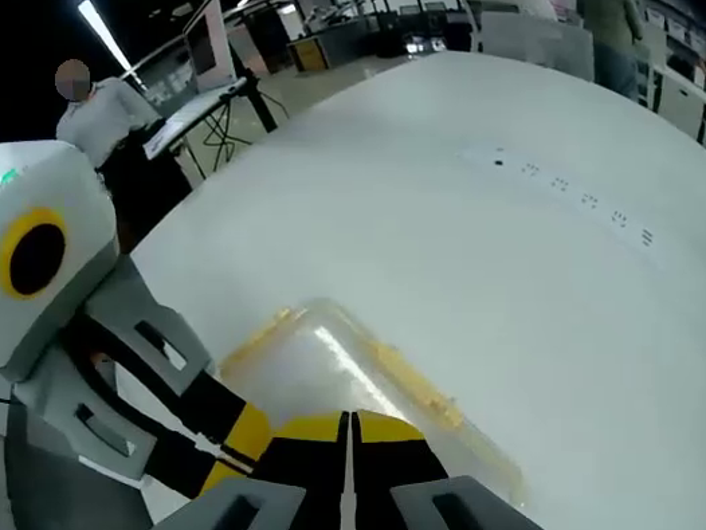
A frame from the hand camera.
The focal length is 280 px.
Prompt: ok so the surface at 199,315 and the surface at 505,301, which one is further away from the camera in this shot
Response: the surface at 199,315

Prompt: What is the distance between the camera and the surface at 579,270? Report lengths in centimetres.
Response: around 20.0 cm

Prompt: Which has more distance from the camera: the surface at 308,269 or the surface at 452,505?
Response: the surface at 308,269

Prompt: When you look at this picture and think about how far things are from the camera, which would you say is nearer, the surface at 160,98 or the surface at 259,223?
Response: the surface at 259,223

